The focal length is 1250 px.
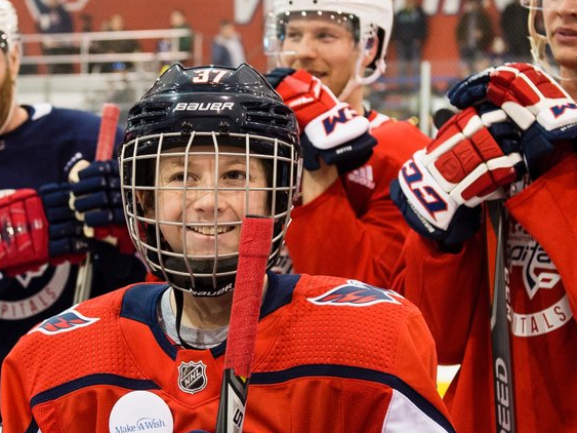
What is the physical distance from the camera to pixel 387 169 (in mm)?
2356

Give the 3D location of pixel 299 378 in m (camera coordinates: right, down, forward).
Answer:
(0.01, 0.18, 1.36)

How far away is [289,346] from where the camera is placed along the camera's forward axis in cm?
138

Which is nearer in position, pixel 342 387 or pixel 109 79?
pixel 342 387

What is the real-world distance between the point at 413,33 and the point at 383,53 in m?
9.52

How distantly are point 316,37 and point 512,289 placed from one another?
809 mm

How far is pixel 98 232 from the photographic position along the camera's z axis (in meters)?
2.18

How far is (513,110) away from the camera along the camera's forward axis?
1.79 m

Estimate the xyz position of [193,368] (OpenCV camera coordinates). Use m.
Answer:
(-0.10, 0.17, 1.37)

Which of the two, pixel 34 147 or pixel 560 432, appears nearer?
pixel 560 432

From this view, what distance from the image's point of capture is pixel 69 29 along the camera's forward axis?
13575 mm

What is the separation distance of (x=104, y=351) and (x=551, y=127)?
0.72 meters

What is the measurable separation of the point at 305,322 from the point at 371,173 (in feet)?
3.18

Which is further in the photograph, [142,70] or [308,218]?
[142,70]

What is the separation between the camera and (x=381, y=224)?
7.49 ft

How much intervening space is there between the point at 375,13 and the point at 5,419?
54.7 inches

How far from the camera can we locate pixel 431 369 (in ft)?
4.69

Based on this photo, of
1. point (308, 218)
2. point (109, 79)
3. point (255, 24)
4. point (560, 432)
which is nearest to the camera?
point (560, 432)

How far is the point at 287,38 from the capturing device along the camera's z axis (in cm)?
254

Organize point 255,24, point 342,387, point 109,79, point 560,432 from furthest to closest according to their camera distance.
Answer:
point 255,24 > point 109,79 > point 560,432 > point 342,387

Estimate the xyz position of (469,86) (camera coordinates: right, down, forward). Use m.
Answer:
(0.26, -0.19, 1.84)

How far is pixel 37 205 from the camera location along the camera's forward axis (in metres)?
2.25

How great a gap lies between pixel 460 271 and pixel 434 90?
466 cm
